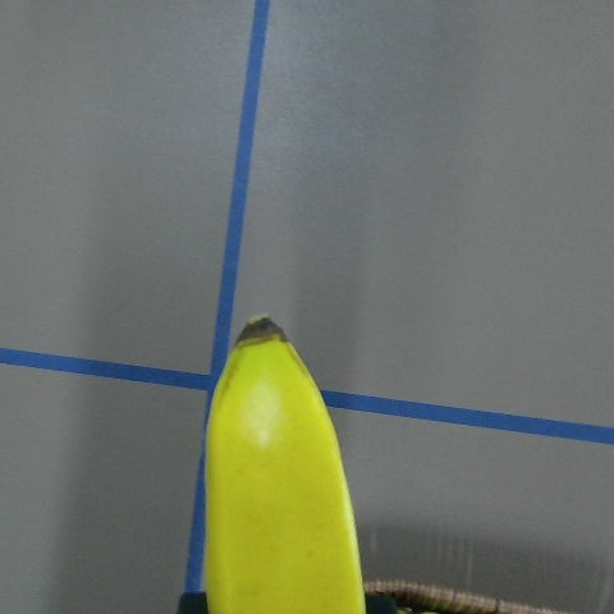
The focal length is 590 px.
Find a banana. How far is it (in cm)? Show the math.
Pixel: (280, 534)
Opposite edges: (206, 464), (342, 464)
Span in the image = 342 - 206 = 136 px
Actual span ≈ 3.3 cm
Distance from the camera = focal length * actual span / span in the image = 590 * 3.3 / 136 = 14.3 cm
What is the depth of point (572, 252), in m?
0.375
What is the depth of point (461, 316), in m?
0.378
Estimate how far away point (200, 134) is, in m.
0.400
